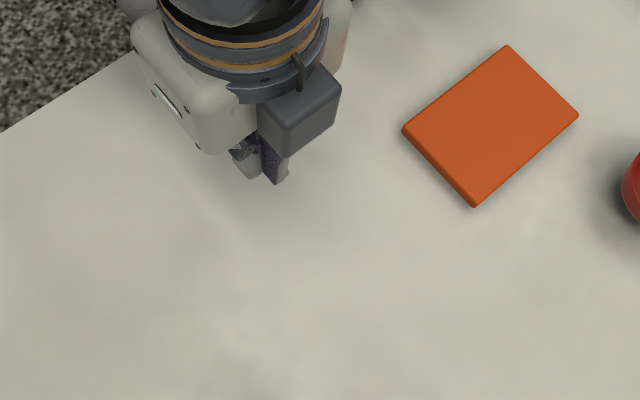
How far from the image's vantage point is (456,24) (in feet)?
1.706

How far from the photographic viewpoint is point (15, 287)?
16.40 inches

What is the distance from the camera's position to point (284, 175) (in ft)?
1.211

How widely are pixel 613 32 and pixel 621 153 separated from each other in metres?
0.124

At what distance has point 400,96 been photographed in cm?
49.2

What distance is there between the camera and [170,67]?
21.8cm

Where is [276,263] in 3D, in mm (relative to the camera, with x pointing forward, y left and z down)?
(438, 34, 49)

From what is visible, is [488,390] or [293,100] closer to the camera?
[293,100]

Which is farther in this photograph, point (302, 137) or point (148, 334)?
point (148, 334)

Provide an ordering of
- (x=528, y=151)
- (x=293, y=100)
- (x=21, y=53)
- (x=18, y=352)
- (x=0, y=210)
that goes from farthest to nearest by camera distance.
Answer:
(x=21, y=53), (x=528, y=151), (x=0, y=210), (x=18, y=352), (x=293, y=100)

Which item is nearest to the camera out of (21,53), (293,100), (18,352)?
(293,100)

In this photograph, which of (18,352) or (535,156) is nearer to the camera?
(18,352)

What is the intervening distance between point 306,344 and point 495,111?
0.816 feet

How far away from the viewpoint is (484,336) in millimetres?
434

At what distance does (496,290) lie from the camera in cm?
44.6

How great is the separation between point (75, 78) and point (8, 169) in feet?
3.670

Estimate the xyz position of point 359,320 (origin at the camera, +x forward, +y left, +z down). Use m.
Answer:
(0.430, -0.030, 0.091)

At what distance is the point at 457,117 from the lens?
474 mm

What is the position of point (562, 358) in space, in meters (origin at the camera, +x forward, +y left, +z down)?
(0.433, -0.186, 0.121)

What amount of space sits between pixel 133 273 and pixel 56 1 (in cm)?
136.4

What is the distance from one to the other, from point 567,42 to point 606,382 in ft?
0.984

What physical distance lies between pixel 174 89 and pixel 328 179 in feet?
0.828

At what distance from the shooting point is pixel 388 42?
0.508 metres
